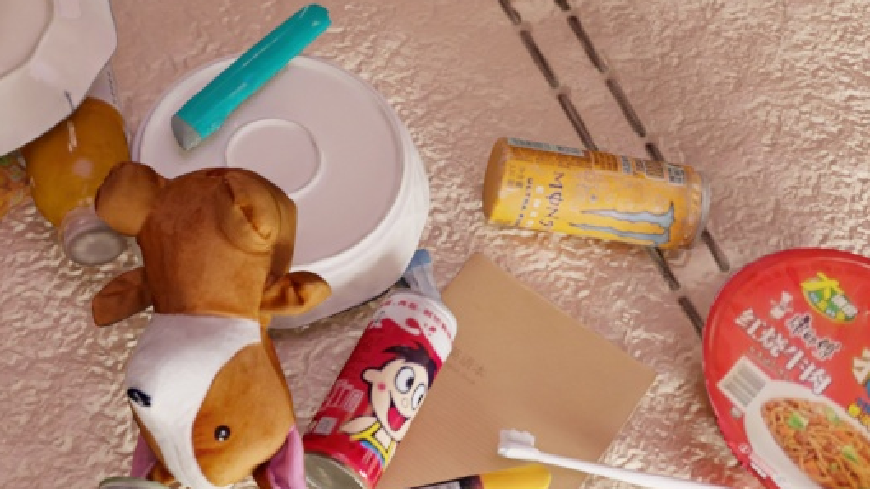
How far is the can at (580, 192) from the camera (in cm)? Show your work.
Edges: (484, 179), (705, 211)
True size ≈ 15.1 cm
Size in pixels = sqrt((705 - 484)^2 + (211 - 179)^2) = 223 px
Focal length ≈ 1510 px
Depth = focal length * true size / size in pixels = 1510 * 15.1 / 223 = 102.2 cm
